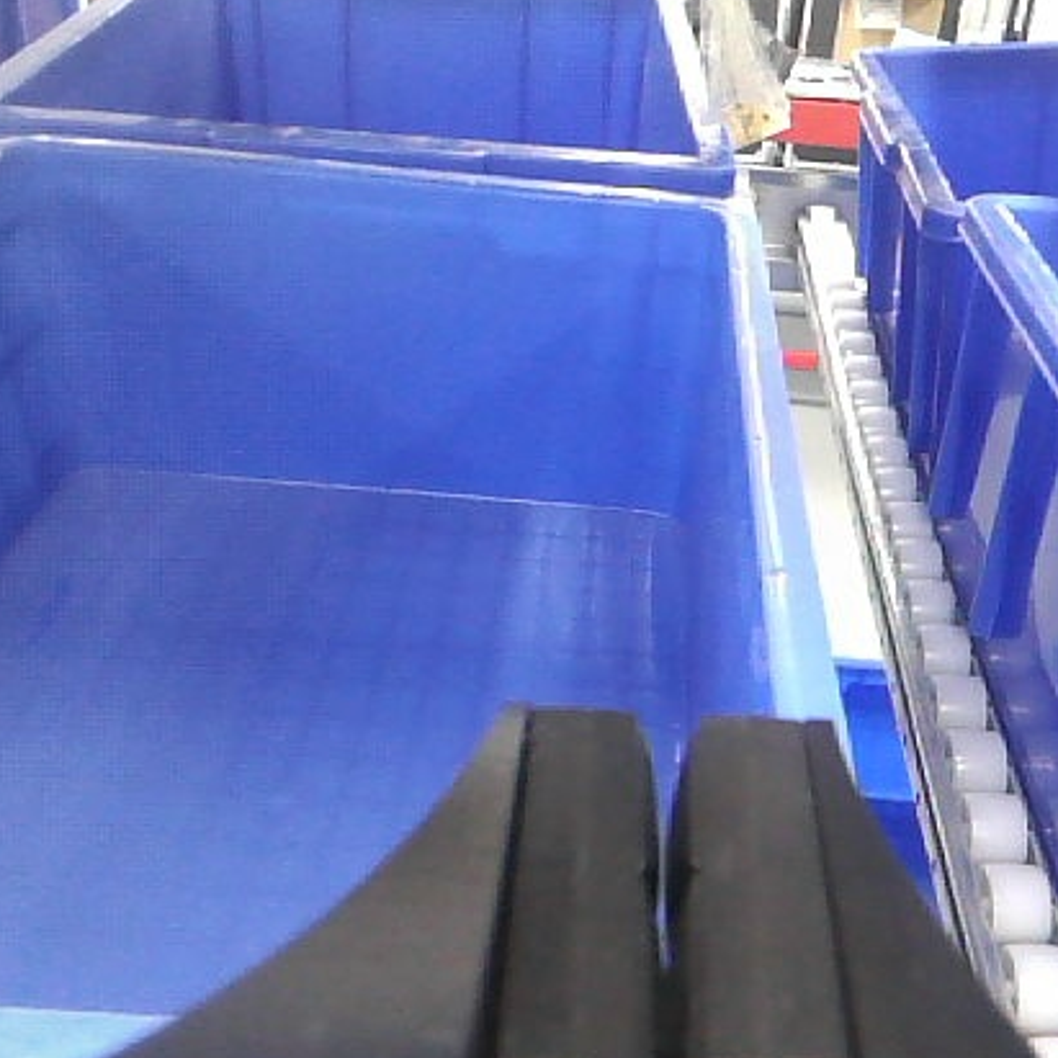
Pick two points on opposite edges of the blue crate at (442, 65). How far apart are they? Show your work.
Actual size ≈ 35.0 cm
Edge pixels: (50, 36), (702, 85)
Size in pixels = sqrt((702 - 50)^2 + (85 - 36)^2) = 654 px
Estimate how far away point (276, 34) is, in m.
0.962
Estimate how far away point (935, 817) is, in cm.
51.6
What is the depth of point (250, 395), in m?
0.587
